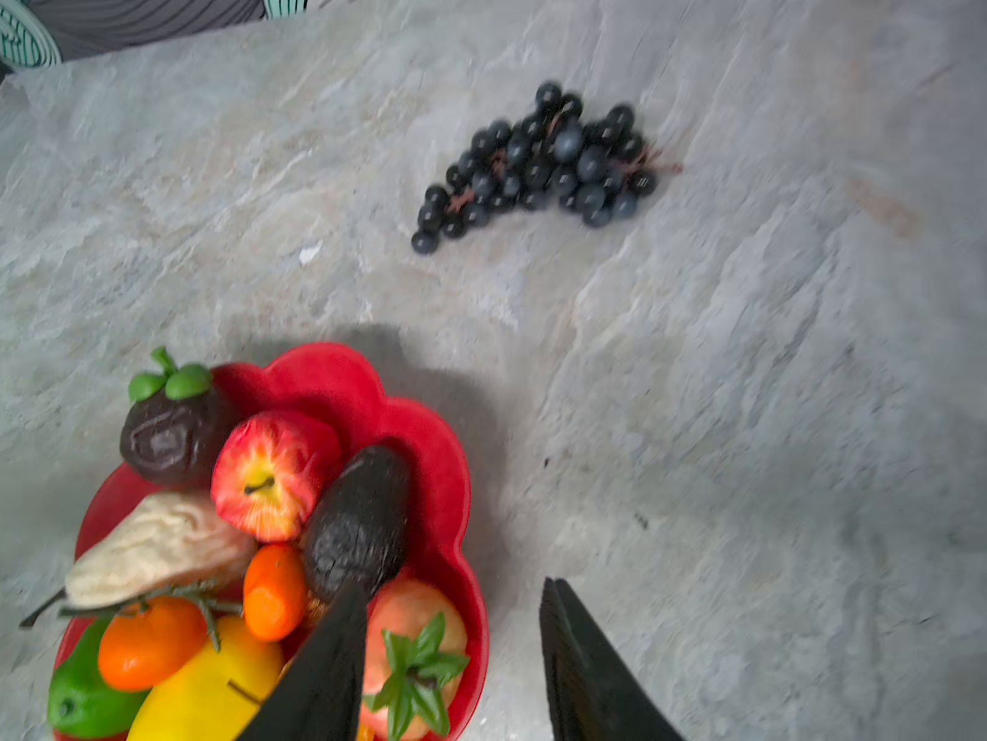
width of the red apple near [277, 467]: 0.058m
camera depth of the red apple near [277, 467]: 0.221m
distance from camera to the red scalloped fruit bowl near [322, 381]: 0.267m
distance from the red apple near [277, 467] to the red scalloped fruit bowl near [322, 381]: 0.062m
